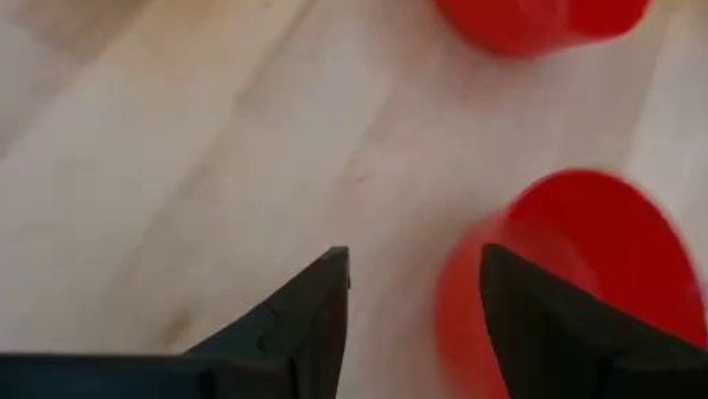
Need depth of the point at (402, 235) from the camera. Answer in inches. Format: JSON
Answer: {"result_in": 7}
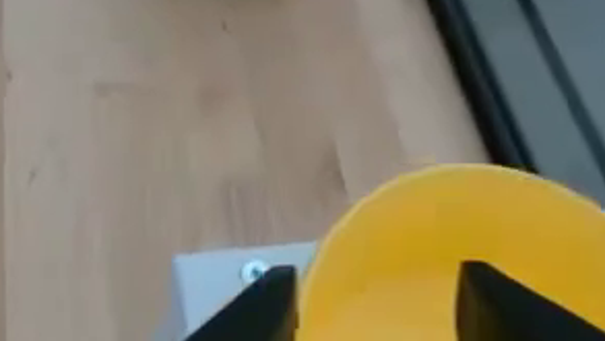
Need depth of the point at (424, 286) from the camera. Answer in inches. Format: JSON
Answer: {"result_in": 8}
